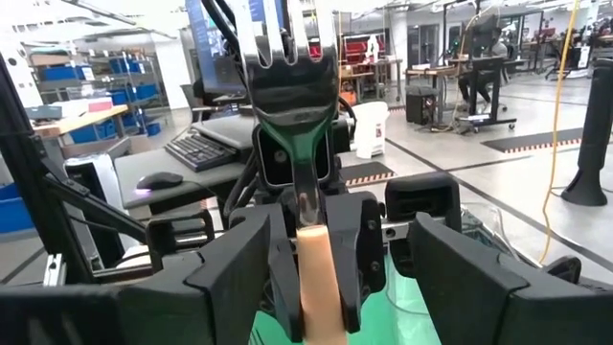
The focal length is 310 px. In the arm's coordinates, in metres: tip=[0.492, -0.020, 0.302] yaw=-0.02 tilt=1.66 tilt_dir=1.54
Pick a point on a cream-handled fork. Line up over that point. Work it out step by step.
Cream-handled fork: at (293, 90)
Spot straight below the gripper: (347, 291)
Offset right in the image ≈ -0.011 m
Offset up in the image ≈ 0.013 m
Image right, in the arm's axes = (cos(yaw), sin(yaw)) = (cos(-0.02), sin(-0.02)) = (1.000, -0.020)
Image up, in the arm's axes = (-sin(yaw), cos(yaw)) = (0.020, 1.000)
Move = offset right × image right + offset up × image up = -0.011 × (1.000, -0.020) + 0.013 × (0.020, 1.000) = (-0.011, 0.013) m
New position = tip + move = (0.492, -0.020) + (-0.011, 0.013) = (0.481, -0.007) m
Length of the move = √((-0.011)² + 0.013²) = 0.017 m
Lined up before the move (within 0.02 m)? 0.017 < 0.02, so yes
